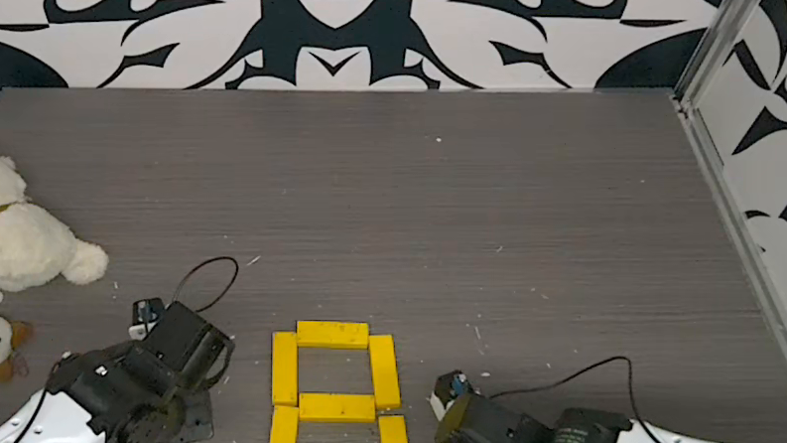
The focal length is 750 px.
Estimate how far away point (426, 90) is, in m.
1.276
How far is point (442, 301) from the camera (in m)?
1.002
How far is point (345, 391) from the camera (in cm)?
93.0
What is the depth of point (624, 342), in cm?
96.4
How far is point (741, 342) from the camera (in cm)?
96.9
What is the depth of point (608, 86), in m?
1.268
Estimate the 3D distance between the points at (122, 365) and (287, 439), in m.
0.300
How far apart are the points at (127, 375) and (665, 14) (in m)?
0.988
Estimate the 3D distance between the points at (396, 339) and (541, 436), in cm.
31.0
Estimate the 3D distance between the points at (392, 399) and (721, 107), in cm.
75.7
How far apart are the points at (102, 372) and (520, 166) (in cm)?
79.7
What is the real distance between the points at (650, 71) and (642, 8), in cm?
14.6
